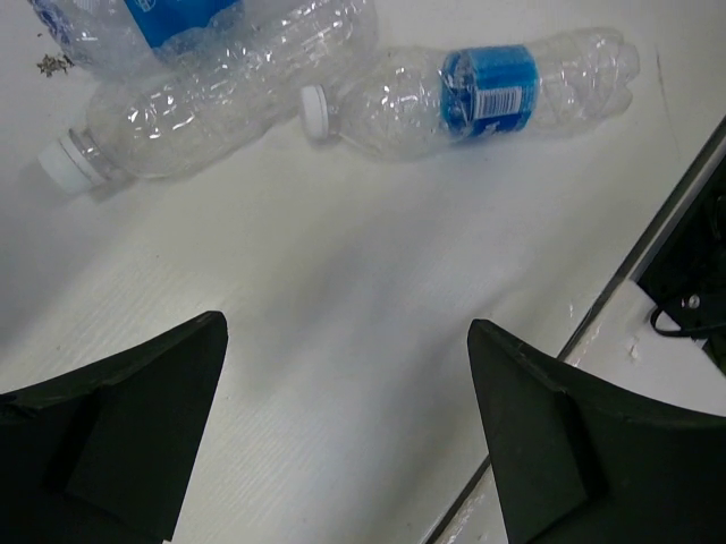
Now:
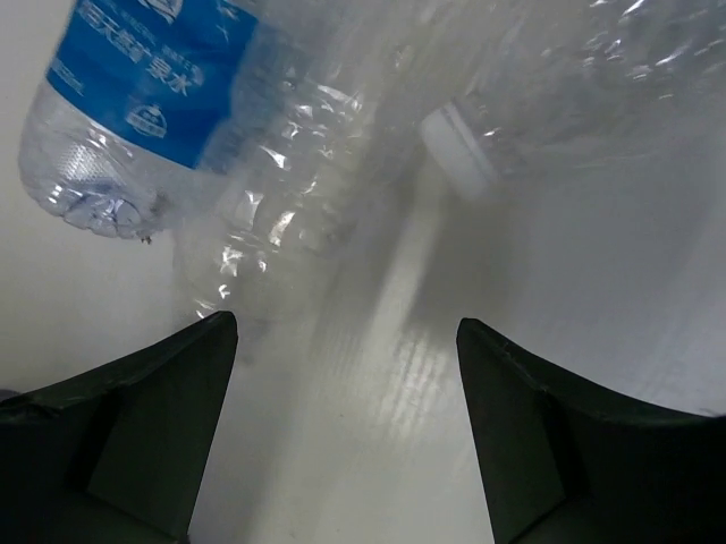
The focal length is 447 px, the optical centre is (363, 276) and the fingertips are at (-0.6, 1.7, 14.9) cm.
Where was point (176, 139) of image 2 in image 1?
[155, 20]
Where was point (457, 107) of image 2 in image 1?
[323, 89]
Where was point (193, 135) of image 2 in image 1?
[169, 25]
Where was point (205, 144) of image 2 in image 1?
[174, 36]
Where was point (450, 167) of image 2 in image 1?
[309, 113]
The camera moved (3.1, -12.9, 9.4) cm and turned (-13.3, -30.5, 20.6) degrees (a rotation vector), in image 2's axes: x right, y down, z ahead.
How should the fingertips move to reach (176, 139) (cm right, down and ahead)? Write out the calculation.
Same point in image 1: (155, 20)
Lens distortion: small
Without the rotation = (155, 20) rotated by (13.3, 30.5, -20.6) degrees = (299, -33)
Parallax in y = -33 − 139 = -172 px
Pixels from centre = -33 − 276 = -309 px
Depth = (focal length × move down − pixels from centre × move ahead) / parallax = (447 × (-12.9) − (-309) × 9.4) / (-172) = (-5766.3 − (-2904.6)) / (-172) = -2861.7 / (-172) = 16.6 cm
Right of the camera = (x − centre x) × depth / focal length = (176 − 363) × 16.6 / 447 = -6.9 cm
Down from the camera = (y − centre y) × depth / focal length = (139 − 276) × 16.6 / 447 = -5.1 cm
Offset = (right, down, depth) − fingertips = (-6.9, -5.1, 16.6) − (-0.6, 1.7, 14.9) = (-6.3, -6.8, 1.7) cm
If I closed now, would that point be between the fingertips? no
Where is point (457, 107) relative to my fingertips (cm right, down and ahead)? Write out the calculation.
Same point in image 1: (323, 89)
Lens distortion: small
Without the rotation = (323, 89) rotated by (13.3, 30.5, -20.6) degrees = (479, -80)
Parallax in y = -80 − 107 = -187 px
Pixels from centre = -80 − 276 = -356 px
Depth = (focal length × move down − pixels from centre × move ahead) / parallax = (447 × (-12.9) − (-356) × 9.4) / (-187) = (-5766.3 − (-3346.4)) / (-187) = -2419.9 / (-187) = 12.9 cm
Right of the camera = (x − centre x) × depth / focal length = (457 − 363) × 12.9 / 447 = 2.7 cm
Down from the camera = (y − centre y) × depth / focal length = (107 − 276) × 12.9 / 447 = -4.9 cm
Offset = (right, down, depth) − fingertips = (2.7, -4.9, 12.9) − (-0.6, 1.7, 14.9) = (3.3, -6.6, -2.0) cm
If I closed now, would that point be between the fingertips? no
